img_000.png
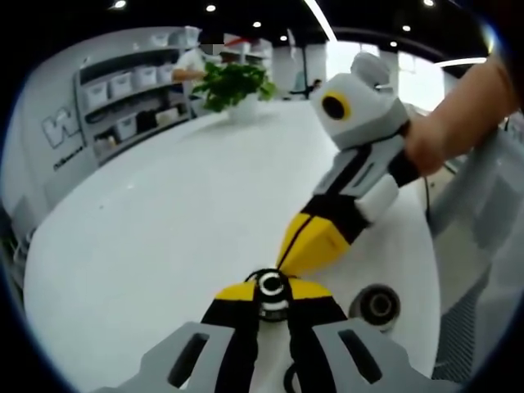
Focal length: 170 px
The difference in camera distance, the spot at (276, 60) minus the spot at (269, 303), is 3.373 m.
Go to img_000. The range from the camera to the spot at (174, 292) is 0.133 m.
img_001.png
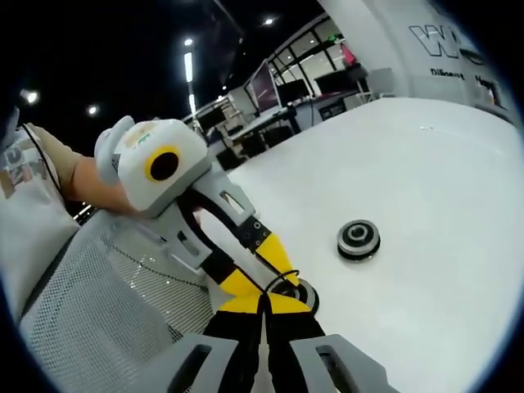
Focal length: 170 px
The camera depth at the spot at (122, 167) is 0.083 m.
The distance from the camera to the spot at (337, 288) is 0.133 m.
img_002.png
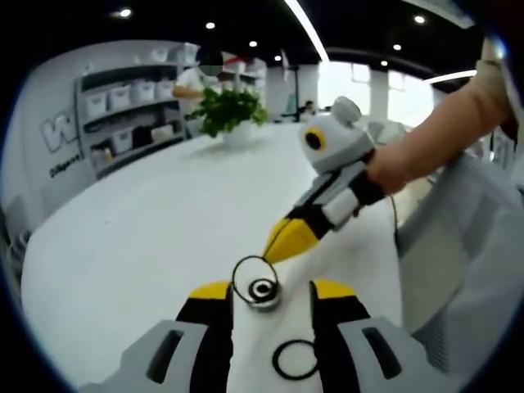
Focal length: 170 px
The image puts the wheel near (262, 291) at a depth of 0.163 m.
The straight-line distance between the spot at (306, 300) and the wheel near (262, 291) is 0.052 m.
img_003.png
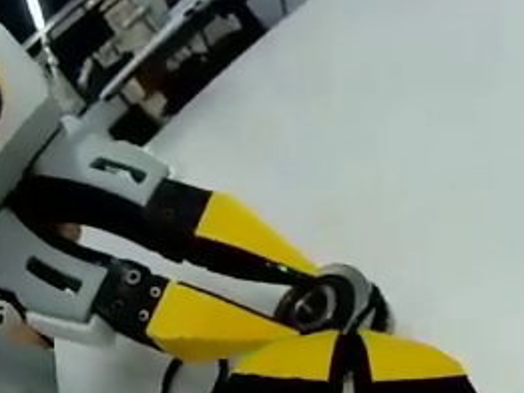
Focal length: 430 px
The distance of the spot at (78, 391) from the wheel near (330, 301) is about 0.213 m.
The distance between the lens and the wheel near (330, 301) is 0.138 m.
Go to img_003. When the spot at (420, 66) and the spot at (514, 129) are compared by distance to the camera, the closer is the spot at (514, 129).
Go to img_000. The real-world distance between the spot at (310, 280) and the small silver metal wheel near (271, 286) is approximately 0.042 m.
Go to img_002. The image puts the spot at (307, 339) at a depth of 0.129 m.
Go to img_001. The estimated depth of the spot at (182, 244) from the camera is 0.128 m.
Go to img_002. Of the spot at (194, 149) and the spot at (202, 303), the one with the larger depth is the spot at (194, 149).
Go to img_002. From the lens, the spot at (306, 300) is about 0.170 m away.
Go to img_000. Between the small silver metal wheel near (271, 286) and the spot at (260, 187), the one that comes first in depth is the small silver metal wheel near (271, 286).
